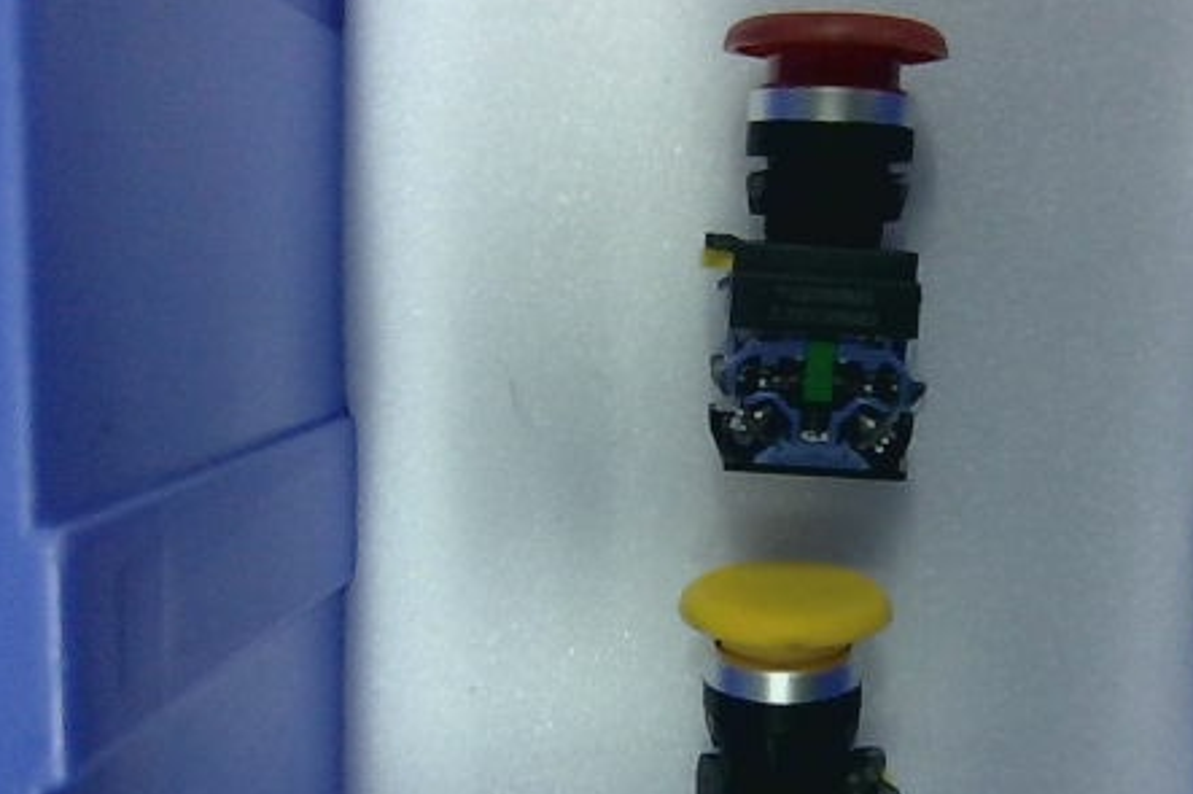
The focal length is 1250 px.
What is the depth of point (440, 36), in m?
0.233
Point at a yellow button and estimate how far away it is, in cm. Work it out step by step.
Position in the image: (776, 612)
Edges: (685, 616), (890, 616)
Apparent size = 890 - 685 = 205 px
Physical size: about 3.7 cm
Depth = focal length * physical size / apparent size = 1250 * 3.7 / 205 = 22.6 cm
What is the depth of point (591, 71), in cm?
23.5
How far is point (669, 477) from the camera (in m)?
0.246
